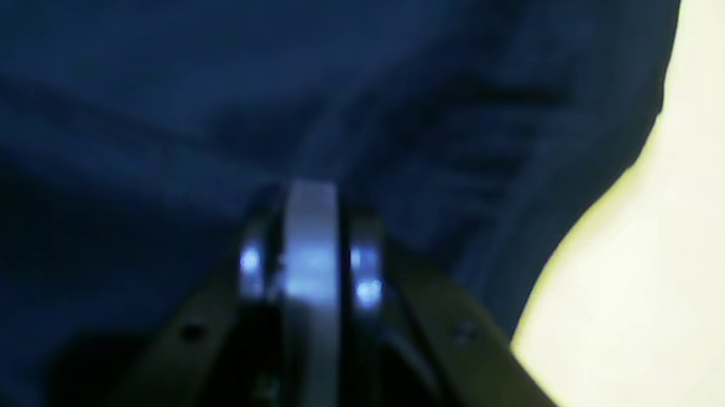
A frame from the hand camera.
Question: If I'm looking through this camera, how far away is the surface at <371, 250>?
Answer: The surface at <371, 250> sits about 9.9 cm away.

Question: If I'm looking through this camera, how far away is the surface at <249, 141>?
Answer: The surface at <249, 141> sits about 19.4 cm away.

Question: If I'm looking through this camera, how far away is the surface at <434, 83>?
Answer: The surface at <434, 83> sits about 21.9 cm away.

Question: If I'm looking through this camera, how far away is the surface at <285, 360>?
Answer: The surface at <285, 360> sits about 9.6 cm away.

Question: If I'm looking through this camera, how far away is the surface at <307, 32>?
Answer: The surface at <307, 32> sits about 20.3 cm away.

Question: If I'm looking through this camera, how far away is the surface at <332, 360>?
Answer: The surface at <332, 360> sits about 9.6 cm away.

